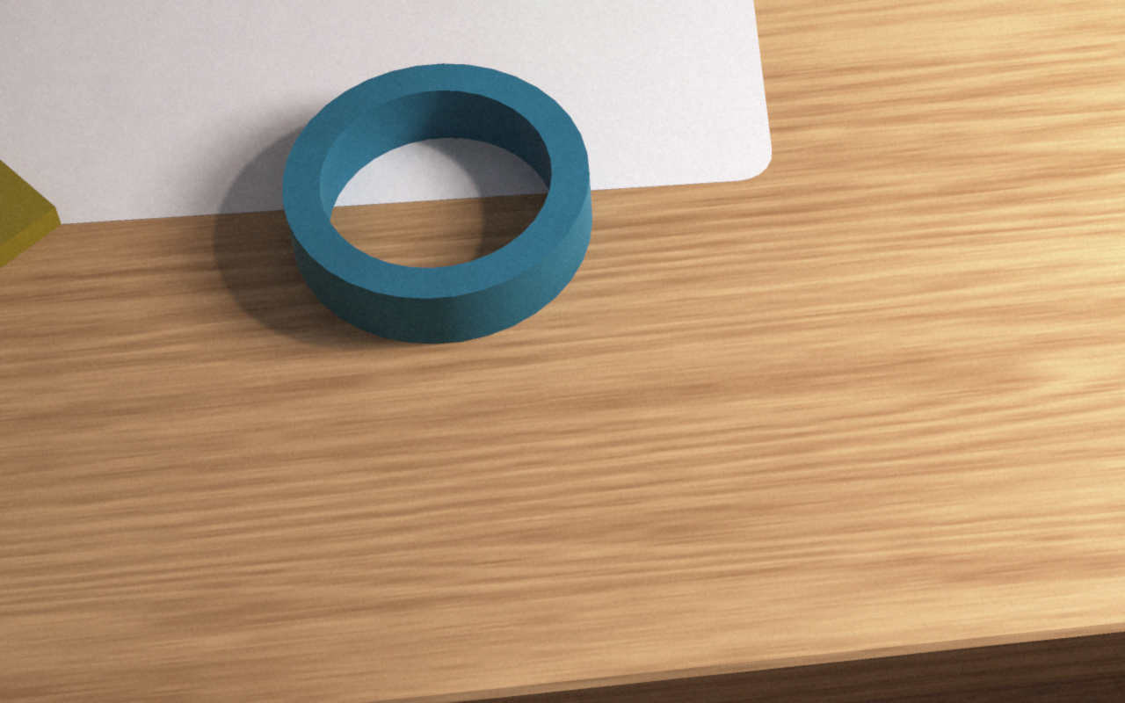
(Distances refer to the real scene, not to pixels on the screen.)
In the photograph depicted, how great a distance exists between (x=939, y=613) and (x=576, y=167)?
0.624 feet

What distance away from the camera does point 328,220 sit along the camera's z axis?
786 millimetres

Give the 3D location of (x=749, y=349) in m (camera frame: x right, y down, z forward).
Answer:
(0.060, -0.001, 0.777)

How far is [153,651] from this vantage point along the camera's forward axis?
72.2 cm

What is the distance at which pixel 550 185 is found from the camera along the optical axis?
79.0 cm

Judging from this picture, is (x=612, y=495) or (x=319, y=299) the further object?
(x=319, y=299)

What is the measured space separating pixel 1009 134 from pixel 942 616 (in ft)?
0.626

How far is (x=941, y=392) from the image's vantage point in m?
0.763

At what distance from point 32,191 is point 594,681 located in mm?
264

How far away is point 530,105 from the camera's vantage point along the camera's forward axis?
0.811m

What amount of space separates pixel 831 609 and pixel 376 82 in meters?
0.242

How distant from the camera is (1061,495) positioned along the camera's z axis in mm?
739

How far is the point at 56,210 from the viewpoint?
0.816m

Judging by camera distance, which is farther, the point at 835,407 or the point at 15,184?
the point at 15,184

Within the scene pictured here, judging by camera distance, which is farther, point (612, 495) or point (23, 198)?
point (23, 198)

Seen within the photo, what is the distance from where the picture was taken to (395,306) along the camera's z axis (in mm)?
770

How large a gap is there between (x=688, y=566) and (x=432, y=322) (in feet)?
0.383

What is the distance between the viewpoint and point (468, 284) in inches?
30.21

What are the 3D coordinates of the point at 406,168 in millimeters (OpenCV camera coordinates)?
(-53, -62, 829)

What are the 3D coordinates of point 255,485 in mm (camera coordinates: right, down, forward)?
(-95, 42, 755)

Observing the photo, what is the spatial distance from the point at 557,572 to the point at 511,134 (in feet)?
0.550
